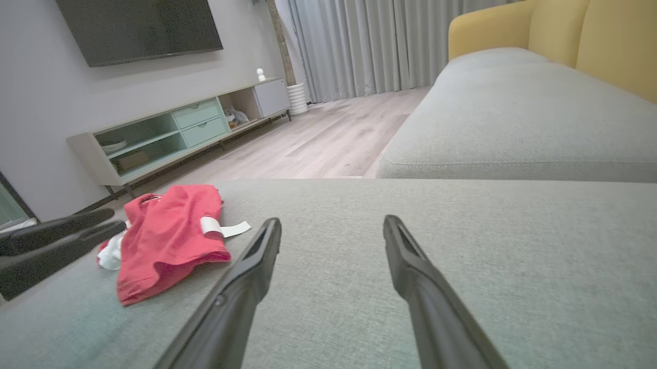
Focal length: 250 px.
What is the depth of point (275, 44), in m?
3.21
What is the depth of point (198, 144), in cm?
208.9
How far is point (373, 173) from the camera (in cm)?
130.8
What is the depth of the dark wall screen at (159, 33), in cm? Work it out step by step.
True size: about 117.6 cm
Edges: (72, 33), (218, 33)
Apparent size = 218 - 72 = 146 px
Depth = focal length * true size / apparent size = 250 * 117.6 / 146 = 201.4 cm
